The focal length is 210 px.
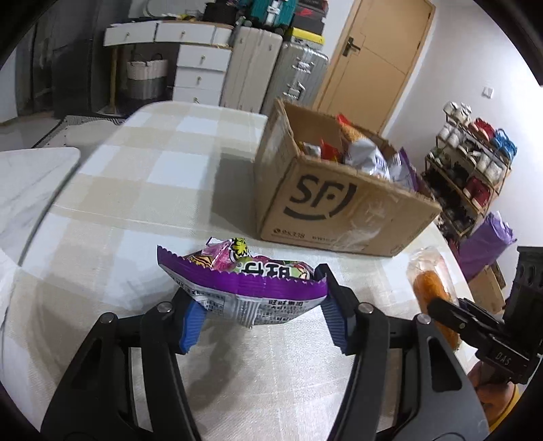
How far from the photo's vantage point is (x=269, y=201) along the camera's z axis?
188 mm

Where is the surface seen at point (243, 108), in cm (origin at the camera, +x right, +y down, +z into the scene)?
(-17.8, -77.0, 139.9)

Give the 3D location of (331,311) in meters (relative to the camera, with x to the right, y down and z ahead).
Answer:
(0.030, 0.047, 0.088)

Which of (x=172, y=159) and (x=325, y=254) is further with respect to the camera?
(x=172, y=159)

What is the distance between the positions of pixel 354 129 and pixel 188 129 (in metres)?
0.295

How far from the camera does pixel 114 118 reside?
46.38 inches

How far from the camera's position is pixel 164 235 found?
188 mm

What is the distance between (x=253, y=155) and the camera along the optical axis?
34.5 cm

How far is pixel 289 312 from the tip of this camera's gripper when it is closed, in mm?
42

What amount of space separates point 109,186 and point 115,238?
0.277 ft

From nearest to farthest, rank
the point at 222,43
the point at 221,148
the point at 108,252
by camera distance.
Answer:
the point at 108,252, the point at 221,148, the point at 222,43

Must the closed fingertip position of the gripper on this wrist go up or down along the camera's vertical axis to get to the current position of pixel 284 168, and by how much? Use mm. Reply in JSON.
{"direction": "up", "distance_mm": 70}

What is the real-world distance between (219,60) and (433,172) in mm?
2020

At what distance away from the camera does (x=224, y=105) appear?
1.363 m

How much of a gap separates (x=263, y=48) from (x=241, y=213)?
1.380 metres

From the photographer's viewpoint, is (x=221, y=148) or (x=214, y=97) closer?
(x=221, y=148)

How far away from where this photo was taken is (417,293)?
15.6 cm

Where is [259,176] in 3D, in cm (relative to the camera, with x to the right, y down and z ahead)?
(-1.0, -4.5, 25.5)

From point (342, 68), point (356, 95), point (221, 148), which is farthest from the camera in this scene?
point (356, 95)

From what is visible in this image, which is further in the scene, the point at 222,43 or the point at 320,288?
the point at 222,43

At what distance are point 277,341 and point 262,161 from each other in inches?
7.78

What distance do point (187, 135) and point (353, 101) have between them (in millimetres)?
2327

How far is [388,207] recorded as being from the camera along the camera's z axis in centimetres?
18.1

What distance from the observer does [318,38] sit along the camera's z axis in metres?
1.159

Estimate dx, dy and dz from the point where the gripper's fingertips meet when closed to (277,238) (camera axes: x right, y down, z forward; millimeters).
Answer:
(10, -8, 84)

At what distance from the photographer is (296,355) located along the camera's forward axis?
14.2 centimetres

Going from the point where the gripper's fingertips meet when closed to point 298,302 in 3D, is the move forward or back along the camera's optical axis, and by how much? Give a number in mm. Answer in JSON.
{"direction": "back", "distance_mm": 45}
